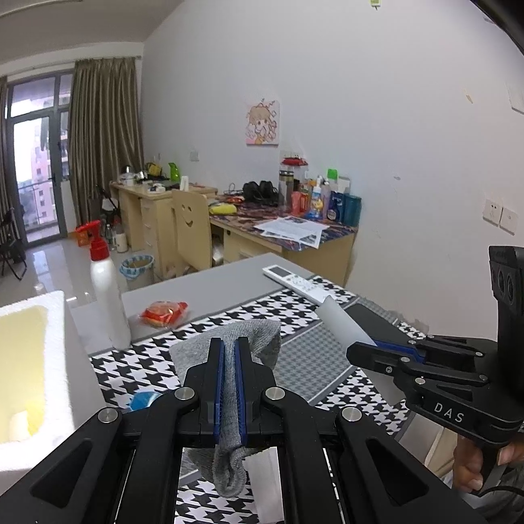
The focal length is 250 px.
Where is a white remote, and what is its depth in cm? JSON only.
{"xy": [297, 282], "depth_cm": 53.1}
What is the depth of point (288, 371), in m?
0.34
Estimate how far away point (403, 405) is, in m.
0.26
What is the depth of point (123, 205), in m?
2.56
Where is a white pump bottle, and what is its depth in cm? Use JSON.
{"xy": [109, 298], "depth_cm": 31.8}
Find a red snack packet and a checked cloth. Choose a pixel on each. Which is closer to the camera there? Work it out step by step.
Red snack packet: at (164, 312), depth ≈ 41.9 cm
Checked cloth: at (146, 363), depth ≈ 34.3 cm
Depths: 34.3 < 41.9
Closer: checked cloth
